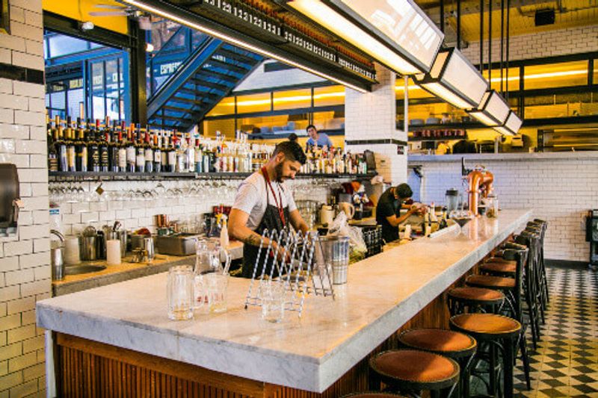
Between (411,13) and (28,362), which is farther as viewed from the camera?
(28,362)

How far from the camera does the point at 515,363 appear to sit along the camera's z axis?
450 cm

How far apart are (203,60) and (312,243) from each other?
929 centimetres

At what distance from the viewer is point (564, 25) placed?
9.48 m

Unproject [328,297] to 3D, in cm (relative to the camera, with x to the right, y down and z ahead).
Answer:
(13, 44, 224)

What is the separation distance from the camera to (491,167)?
10.2m

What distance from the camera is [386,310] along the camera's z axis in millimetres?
2023

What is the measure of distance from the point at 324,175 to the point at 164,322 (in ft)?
17.2

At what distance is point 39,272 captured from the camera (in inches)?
133

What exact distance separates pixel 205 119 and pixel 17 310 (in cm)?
1089

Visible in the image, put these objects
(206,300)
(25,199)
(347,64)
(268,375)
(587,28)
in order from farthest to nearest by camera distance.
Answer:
(587,28), (347,64), (25,199), (206,300), (268,375)

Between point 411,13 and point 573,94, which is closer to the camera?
point 411,13

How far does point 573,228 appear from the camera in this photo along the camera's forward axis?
31.0 ft

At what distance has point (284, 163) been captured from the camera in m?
3.44

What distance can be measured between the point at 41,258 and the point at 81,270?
1.40ft

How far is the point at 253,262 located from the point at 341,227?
0.69 metres

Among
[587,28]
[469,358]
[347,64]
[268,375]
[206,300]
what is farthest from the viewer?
[587,28]

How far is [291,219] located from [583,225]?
25.4ft

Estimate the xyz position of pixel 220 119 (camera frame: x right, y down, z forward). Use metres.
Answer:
(-2.12, -2.15, 13.58)

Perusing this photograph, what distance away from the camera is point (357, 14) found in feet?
7.66

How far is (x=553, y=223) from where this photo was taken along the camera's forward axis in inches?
379

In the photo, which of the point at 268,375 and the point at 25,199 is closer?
the point at 268,375

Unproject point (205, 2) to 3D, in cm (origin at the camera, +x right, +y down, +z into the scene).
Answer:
(-73, -152, 391)
